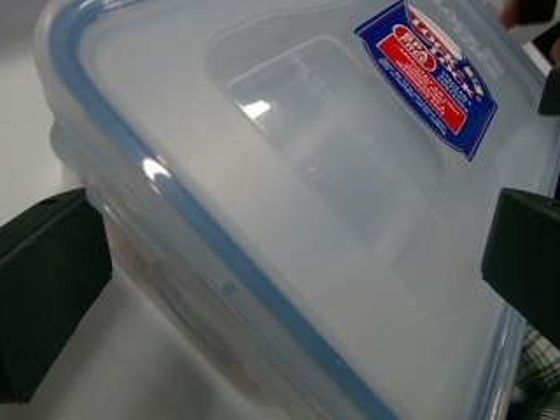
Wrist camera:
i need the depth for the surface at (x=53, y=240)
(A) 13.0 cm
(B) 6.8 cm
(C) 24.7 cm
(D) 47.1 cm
B
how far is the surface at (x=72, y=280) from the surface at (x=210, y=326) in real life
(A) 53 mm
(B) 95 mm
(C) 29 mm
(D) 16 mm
A
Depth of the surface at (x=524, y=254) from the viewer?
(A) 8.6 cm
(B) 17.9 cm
A
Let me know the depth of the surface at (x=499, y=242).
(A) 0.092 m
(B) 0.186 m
A
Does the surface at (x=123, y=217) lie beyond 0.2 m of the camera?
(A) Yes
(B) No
B
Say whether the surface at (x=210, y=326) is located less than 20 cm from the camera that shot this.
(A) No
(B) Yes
B
